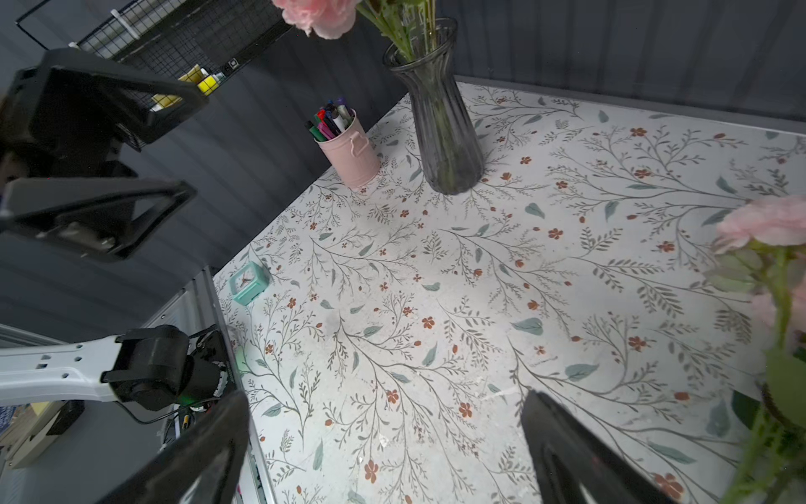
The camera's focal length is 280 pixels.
(1) First claim: the pink flower at column 328, row 16 is closer to the camera than the vase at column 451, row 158. Second claim: the vase is closer to the camera than the pink flower at column 328, row 16. Which should be accepted, the second claim or the first claim?
a: the first claim
b: the second claim
Solution: a: the first claim
(2) Suppose the frame gets spun around a half turn. Would the vase then be to the left or right of the pink flower at column 328, row 16?
a: left
b: right
Solution: a: left
(3) Tap the vase on its side nearest the pink flower at column 328, row 16. Does it scoot right or left as the camera sees it?
a: left
b: right
Solution: b: right
(4) By the rule that equal-sized things look smaller with distance, which of two equal-sized objects at these positions would seem largest, the vase or the pink flower at column 328, row 16?
a: the vase
b: the pink flower
Solution: b: the pink flower
